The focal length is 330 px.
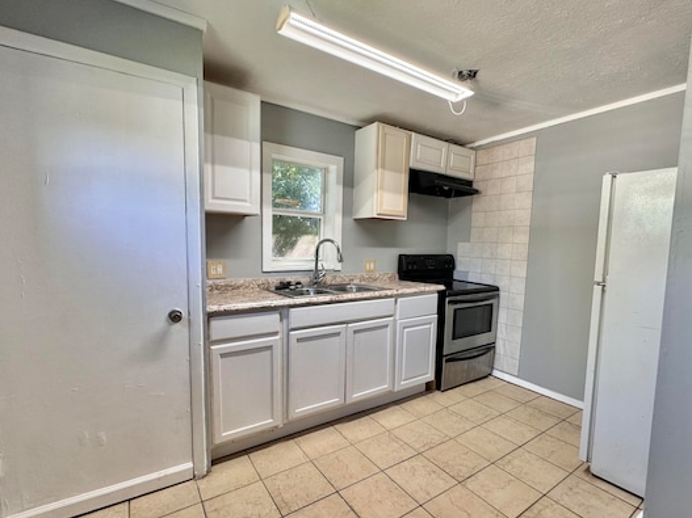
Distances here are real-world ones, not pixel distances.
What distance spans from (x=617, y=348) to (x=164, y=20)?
281 cm

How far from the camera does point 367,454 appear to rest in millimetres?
1985

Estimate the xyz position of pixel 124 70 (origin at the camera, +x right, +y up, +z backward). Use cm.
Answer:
(-99, 83, -154)

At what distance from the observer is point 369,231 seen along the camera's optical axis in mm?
3152

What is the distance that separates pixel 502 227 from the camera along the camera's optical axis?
126 inches

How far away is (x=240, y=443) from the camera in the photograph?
6.58ft

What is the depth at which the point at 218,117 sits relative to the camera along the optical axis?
82.4 inches

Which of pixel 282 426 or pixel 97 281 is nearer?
pixel 97 281

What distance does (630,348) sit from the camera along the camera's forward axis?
1684 mm

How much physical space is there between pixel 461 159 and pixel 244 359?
272cm

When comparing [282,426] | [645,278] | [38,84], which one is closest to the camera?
[38,84]

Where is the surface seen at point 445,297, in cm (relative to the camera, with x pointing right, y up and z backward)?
(86, -34, -282)

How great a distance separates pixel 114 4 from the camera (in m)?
1.53

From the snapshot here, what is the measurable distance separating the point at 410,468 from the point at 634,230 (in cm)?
177

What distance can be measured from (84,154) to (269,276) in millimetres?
1402

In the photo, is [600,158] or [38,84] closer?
[38,84]

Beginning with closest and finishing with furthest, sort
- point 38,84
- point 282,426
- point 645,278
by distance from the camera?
point 38,84, point 645,278, point 282,426

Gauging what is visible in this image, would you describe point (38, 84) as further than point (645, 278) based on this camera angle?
No

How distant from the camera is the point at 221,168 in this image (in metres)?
2.11

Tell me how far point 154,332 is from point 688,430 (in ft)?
7.93

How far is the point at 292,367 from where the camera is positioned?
208 cm

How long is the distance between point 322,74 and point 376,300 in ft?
5.10

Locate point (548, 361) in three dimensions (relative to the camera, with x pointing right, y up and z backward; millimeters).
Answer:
(1765, -904, -2813)
